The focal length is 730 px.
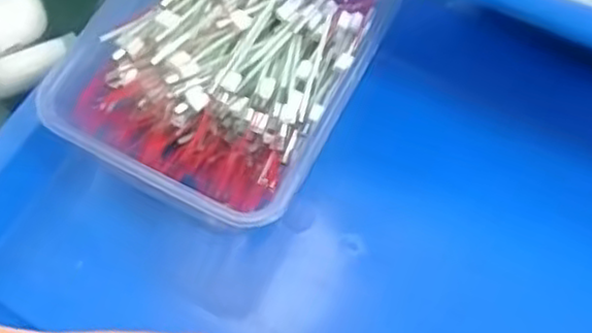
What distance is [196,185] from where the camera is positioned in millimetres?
342

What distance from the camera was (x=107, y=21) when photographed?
0.33 meters

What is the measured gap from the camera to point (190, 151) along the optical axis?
0.34 m

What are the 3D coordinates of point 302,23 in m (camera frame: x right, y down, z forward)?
(0.003, -0.066, 0.341)

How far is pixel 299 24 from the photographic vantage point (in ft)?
1.12

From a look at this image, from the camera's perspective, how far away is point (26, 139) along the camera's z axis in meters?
0.33

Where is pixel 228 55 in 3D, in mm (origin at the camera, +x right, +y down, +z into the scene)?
(-31, -51, 334)

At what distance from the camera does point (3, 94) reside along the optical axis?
0.36 meters

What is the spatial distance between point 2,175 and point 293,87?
5.46 inches

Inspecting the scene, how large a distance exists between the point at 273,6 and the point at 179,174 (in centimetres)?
9.1

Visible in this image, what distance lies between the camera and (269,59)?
0.34 meters

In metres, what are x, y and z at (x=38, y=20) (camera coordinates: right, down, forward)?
(-0.139, -0.079, 0.379)

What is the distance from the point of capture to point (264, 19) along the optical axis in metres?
0.34

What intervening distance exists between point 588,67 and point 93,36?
0.26 m

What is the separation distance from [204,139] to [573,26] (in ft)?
0.56

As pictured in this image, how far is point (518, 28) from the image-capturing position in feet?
1.38
